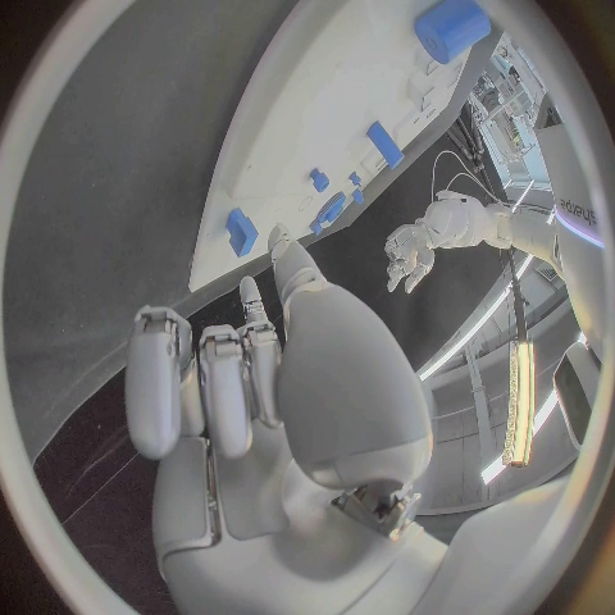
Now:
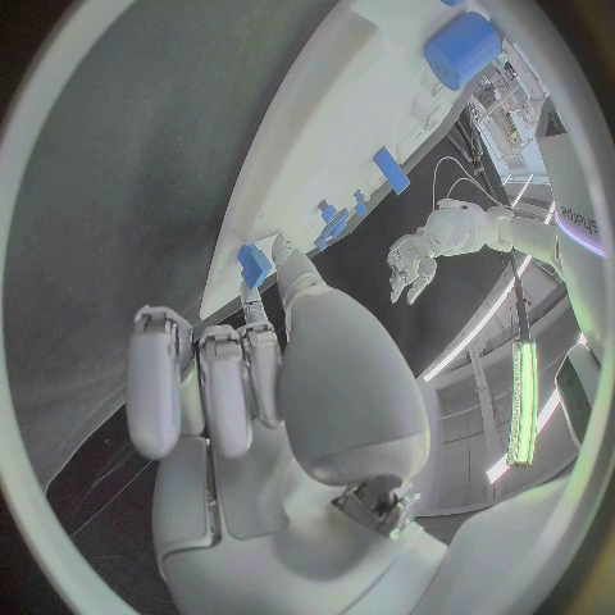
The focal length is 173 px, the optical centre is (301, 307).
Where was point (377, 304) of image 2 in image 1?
[376, 299]
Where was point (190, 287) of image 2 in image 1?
[178, 252]
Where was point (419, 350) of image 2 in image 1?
[415, 348]
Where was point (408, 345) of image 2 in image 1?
[404, 341]
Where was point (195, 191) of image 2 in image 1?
[183, 146]
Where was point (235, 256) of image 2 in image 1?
[223, 223]
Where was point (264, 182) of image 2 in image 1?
[249, 139]
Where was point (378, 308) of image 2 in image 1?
[378, 303]
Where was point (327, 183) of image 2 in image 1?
[317, 152]
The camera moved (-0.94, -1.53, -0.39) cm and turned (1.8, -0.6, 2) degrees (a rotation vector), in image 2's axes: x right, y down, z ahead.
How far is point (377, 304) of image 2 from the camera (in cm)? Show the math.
In image 1: (376, 299)
Lens distortion: small
With the camera's turn undone = (376, 299) rotated by (-1.8, 0.6, -2) degrees = (378, 302)
Disparity in y = 302 - 304 = -2 px, too small to triangulate
Depth ~ 110.0 cm
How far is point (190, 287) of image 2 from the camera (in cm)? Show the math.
In image 1: (178, 252)
Lens distortion: too large to triangulate
Depth ~ 11.7 cm
